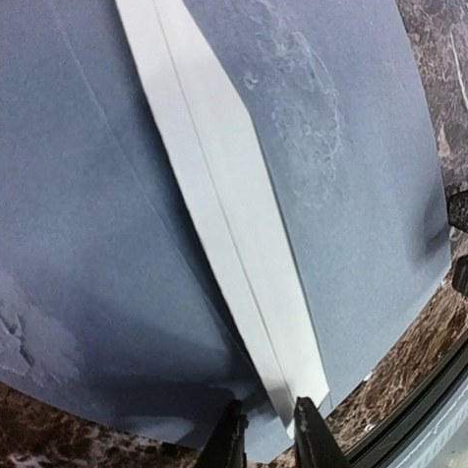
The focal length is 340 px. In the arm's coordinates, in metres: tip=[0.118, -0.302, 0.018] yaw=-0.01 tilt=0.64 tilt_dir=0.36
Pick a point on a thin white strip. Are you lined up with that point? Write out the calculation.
Thin white strip: pixel (200, 113)
Going straight down, the gripper lands at: (263, 405)
Offset right in the image ≈ -0.016 m
Offset up in the image ≈ 0.083 m
Image right, in the arm's axes = (cos(yaw), sin(yaw)) = (cos(-0.01), sin(-0.01)) = (1.000, -0.010)
Image up, in the arm's axes = (-sin(yaw), cos(yaw)) = (0.010, 1.000)
Move = offset right * image right + offset up * image up = -0.016 * (1.000, -0.010) + 0.083 * (0.010, 1.000) = (-0.015, 0.083) m
Target = tip + move = (0.118, -0.302) + (-0.015, 0.083) = (0.103, -0.219) m
Distance to move = sqrt((-0.015)^2 + 0.083^2) = 0.084 m
Lined up (within 0.02 m)? 0.084 >= 0.02, so no
